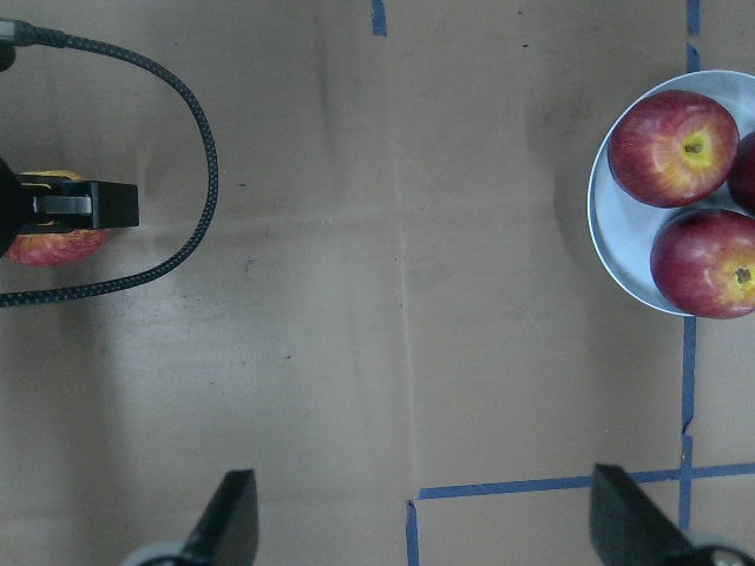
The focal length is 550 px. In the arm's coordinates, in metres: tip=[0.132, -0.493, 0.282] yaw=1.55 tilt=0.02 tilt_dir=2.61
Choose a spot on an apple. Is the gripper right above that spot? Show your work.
Apple: at (673, 146)
Where the gripper would land: (392, 321)
Error right in the picture ≈ 0.182 m
Error up in the picture ≈ 0.124 m
Picture right, in the arm's axes = (cos(yaw), sin(yaw)) = (cos(1.55), sin(1.55)) = (0.021, 1.000)
Picture up, in the arm's axes = (-sin(yaw), cos(yaw)) = (-1.000, 0.021)
Move = error right · picture right + error up · picture up = 0.182 · (0.021, 1.000) + 0.124 · (-1.000, 0.021) = (-0.120, 0.185) m
New position = tip + move = (0.132, -0.493) + (-0.120, 0.185) = (0.012, -0.308) m
Distance to move = √((-0.120)² + 0.185²) = 0.221 m
Lined up (within 0.02 m)? 0.221 ≥ 0.02, so no
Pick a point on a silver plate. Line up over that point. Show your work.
Silver plate: at (625, 224)
Where the gripper would land: (392, 321)
Error right in the picture ≈ 0.184 m
Error up in the picture ≈ 0.074 m
Picture right, in the arm's axes = (cos(yaw), sin(yaw)) = (cos(1.55), sin(1.55)) = (0.021, 1.000)
Picture up, in the arm's axes = (-sin(yaw), cos(yaw)) = (-1.000, 0.021)
Move = error right · picture right + error up · picture up = 0.184 · (0.021, 1.000) + 0.074 · (-1.000, 0.021) = (-0.070, 0.186) m
New position = tip + move = (0.132, -0.493) + (-0.070, 0.186) = (0.062, -0.307) m
Distance to move = √((-0.070)² + 0.186²) = 0.199 m
Lined up already (within 0.02 m)? 0.199 ≥ 0.02, so no
